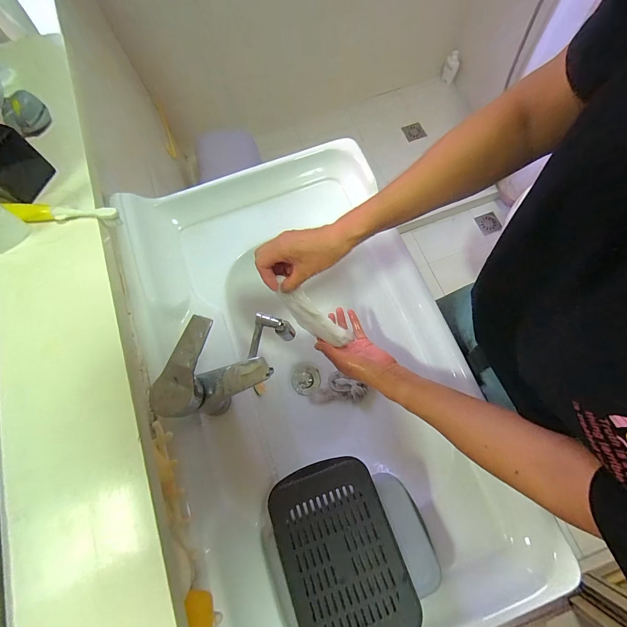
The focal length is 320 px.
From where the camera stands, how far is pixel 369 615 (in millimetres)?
374

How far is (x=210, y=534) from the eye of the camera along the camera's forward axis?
430 mm

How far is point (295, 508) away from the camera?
1.385 feet

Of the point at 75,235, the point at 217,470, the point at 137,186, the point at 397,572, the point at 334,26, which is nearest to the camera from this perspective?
the point at 75,235

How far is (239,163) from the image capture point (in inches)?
68.41

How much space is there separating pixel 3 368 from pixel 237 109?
155.4cm

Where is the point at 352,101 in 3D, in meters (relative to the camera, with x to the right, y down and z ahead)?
(0.200, -1.088, 1.676)

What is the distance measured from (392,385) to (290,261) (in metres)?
0.228

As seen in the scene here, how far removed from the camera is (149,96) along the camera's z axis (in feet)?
4.383

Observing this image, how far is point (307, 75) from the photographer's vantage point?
1.417 metres

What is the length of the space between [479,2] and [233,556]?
1.912 metres

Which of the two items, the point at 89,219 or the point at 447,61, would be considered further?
the point at 447,61

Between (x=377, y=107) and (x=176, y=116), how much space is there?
102.9 cm

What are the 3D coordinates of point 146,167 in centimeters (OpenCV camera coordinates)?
(-78.7, -68.8, 154.0)

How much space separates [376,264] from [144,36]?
3.952 ft

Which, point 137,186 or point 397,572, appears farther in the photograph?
point 137,186

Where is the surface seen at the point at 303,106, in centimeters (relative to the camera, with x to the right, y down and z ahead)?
(-4.8, -99.1, 156.1)

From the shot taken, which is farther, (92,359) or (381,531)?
(381,531)

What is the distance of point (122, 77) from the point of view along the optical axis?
1.232m

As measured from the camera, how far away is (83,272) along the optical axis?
10.70 inches

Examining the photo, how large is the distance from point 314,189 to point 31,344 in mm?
553

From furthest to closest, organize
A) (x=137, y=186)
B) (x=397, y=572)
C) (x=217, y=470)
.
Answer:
1. (x=137, y=186)
2. (x=217, y=470)
3. (x=397, y=572)

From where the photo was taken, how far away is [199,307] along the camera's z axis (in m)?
0.609
